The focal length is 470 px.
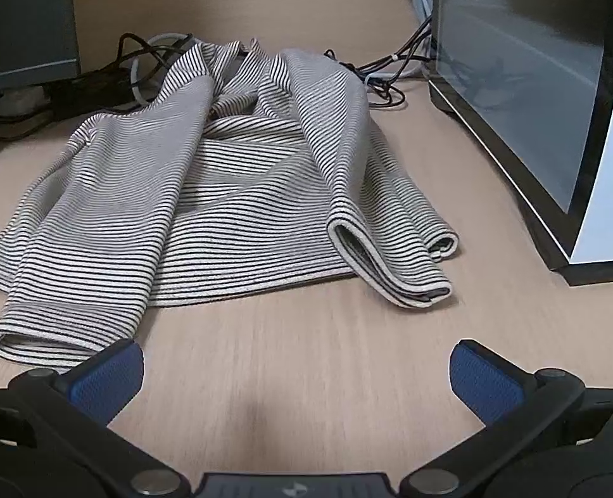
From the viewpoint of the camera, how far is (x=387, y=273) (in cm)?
25.5

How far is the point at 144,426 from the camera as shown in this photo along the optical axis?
22.2cm

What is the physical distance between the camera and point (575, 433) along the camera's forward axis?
7.8cm

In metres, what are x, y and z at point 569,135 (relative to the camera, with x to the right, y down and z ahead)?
(0.158, -0.066, 0.257)

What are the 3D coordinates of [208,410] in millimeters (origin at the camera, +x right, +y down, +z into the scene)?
(-48, 81, 231)

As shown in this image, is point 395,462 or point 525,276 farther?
point 525,276

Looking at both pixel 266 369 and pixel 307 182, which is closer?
pixel 266 369

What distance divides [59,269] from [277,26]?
1.380 ft

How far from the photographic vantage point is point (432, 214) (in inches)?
12.93

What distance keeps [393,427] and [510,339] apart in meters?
0.091

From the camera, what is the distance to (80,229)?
0.302 m

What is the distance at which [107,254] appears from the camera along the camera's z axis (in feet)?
0.933

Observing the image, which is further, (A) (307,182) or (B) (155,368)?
(A) (307,182)

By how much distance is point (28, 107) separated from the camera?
1.629 feet

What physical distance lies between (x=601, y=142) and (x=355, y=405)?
7.43 inches

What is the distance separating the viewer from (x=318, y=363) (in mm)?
253

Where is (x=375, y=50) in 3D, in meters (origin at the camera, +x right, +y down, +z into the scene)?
(0.090, -0.252, 0.585)

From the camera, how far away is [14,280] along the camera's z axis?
0.881 ft

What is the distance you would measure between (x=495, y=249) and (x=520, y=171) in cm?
6.4

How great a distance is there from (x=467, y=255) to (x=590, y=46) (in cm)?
15.8

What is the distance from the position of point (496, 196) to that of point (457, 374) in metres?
0.271
